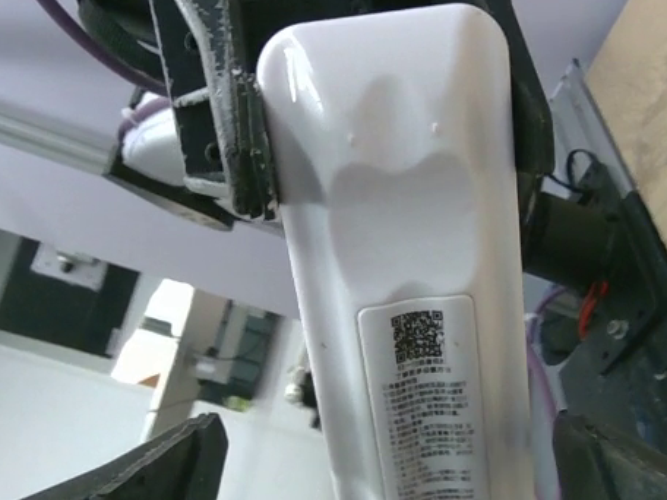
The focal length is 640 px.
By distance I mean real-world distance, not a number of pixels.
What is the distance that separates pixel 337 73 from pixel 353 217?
0.026 meters

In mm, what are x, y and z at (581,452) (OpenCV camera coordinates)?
(47, 38, 115)

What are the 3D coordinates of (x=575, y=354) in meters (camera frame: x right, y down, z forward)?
(0.185, 0.079, 0.465)

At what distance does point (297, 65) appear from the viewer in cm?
11.9

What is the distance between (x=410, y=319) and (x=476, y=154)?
35 millimetres

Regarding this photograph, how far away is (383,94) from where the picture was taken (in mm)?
116

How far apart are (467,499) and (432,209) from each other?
5.9cm

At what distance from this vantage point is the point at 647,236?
42.2 centimetres

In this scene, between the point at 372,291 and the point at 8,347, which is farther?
the point at 8,347

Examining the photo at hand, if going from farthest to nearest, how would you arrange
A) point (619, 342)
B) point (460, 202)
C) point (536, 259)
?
point (536, 259) > point (619, 342) > point (460, 202)

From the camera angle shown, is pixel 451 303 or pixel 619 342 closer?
pixel 451 303

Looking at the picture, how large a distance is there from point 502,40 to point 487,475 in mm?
85

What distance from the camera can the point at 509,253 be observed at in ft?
0.414

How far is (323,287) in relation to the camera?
0.129 metres

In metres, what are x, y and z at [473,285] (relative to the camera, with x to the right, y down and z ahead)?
(0.028, 0.007, 0.125)

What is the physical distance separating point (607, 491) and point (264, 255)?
0.791 meters

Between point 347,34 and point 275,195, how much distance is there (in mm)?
32

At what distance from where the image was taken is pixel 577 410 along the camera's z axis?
1.435ft

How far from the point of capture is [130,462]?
0.101m

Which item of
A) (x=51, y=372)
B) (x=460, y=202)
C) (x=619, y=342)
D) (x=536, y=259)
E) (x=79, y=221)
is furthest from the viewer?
(x=51, y=372)

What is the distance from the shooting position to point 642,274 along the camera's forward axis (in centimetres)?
40.4

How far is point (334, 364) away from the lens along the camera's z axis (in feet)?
0.435

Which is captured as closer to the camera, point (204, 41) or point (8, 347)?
point (204, 41)
